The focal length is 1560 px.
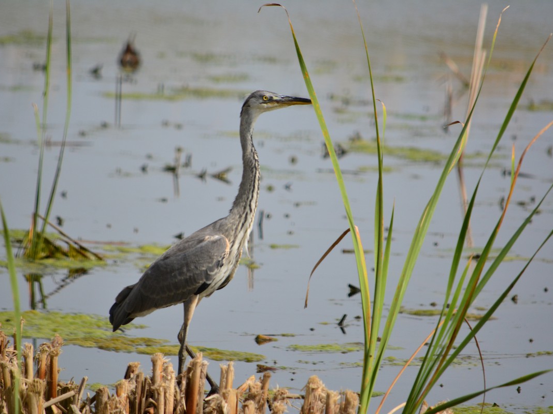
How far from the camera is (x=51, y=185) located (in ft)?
60.6

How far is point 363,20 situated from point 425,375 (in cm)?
5848

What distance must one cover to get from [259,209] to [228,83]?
1849 centimetres

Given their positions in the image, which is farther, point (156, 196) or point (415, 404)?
point (156, 196)

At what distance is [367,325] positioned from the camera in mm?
6390

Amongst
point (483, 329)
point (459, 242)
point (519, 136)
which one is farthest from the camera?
point (519, 136)

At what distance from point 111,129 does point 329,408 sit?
735 inches

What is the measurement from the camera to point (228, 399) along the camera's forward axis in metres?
6.90

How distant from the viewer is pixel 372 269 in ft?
44.8

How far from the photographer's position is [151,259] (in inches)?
554

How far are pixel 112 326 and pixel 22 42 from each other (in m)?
35.3

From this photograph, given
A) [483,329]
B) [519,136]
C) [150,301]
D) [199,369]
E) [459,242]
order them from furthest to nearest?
[519,136] > [483,329] > [150,301] > [199,369] > [459,242]

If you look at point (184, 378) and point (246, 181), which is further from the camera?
point (246, 181)

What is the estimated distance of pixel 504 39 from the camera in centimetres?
5465

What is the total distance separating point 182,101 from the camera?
31.3m

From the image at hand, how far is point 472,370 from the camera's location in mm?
10408

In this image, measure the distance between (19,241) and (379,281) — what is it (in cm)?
885

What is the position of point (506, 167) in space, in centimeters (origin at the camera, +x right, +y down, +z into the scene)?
(337, -57, 2290)

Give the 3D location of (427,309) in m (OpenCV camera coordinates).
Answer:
(1.20, 0.82, 12.43)

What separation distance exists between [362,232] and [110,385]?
7699 millimetres

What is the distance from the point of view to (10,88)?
30743 mm

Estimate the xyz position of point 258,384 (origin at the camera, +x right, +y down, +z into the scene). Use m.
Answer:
(-0.08, 0.80, 7.01)

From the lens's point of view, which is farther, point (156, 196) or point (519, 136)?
point (519, 136)
